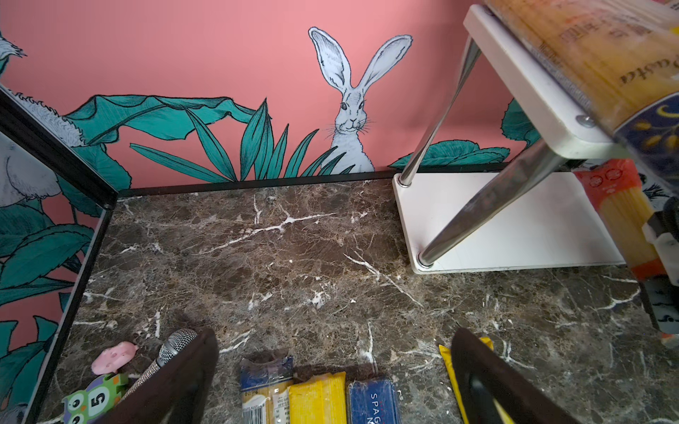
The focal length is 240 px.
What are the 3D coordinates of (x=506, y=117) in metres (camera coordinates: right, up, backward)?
(0.399, 0.187, -0.544)

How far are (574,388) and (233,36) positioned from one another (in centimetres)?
73.8

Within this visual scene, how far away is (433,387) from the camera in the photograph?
0.374 meters

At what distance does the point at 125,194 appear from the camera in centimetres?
52.2

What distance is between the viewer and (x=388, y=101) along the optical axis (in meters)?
0.464

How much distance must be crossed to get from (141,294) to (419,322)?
1.599 feet

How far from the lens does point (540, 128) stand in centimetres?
18.4

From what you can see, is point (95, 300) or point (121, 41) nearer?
point (121, 41)

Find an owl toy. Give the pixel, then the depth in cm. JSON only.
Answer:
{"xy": [95, 396], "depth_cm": 32.7}

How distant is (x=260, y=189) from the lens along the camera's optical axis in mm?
539

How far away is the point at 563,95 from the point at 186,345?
0.916 ft

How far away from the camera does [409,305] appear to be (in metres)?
0.435

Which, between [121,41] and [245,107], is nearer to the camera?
[121,41]

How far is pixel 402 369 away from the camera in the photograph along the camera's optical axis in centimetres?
38.4

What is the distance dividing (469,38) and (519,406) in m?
0.332

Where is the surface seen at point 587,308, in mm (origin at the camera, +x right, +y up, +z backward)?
(487, -186, -455)

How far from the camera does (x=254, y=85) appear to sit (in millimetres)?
400

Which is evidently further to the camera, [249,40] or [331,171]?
[331,171]
